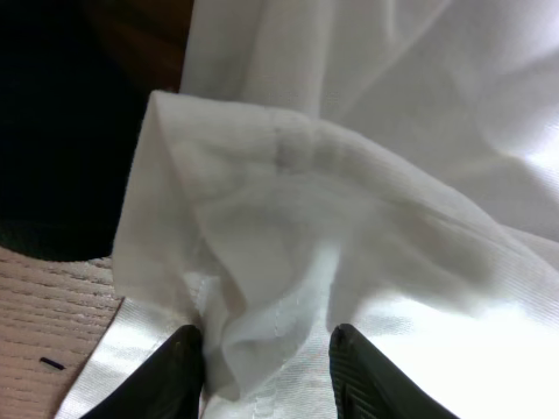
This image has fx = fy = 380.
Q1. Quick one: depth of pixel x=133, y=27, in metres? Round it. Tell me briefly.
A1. The z-distance from the camera to pixel x=133, y=27 is 0.07 metres.

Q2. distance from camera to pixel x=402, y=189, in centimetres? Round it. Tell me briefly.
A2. Pixel x=402, y=189 lies at roughly 9 centimetres from the camera.

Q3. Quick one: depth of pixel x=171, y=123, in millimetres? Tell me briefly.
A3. The range from the camera to pixel x=171, y=123 is 71 millimetres.

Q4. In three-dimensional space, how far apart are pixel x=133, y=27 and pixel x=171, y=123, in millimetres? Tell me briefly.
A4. The distance of pixel x=133, y=27 from pixel x=171, y=123 is about 19 millimetres.

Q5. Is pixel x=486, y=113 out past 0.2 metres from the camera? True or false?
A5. False

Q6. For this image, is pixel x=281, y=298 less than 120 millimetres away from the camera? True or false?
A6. True

